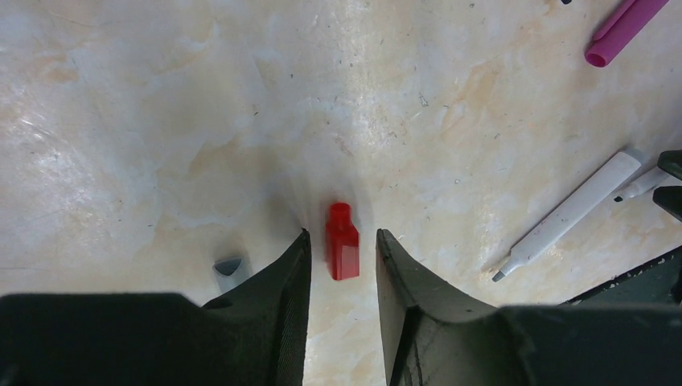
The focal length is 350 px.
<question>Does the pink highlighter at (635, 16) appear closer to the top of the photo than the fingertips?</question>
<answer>Yes.</answer>
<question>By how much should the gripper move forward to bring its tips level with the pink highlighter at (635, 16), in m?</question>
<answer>0.080m in the pointing direction.</answer>
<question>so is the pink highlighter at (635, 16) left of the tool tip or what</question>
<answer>no</answer>
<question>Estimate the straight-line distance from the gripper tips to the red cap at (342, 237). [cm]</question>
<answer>Close to 0.2cm.</answer>
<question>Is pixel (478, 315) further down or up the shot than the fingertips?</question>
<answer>Pixel (478, 315) is further down in the shot.</answer>
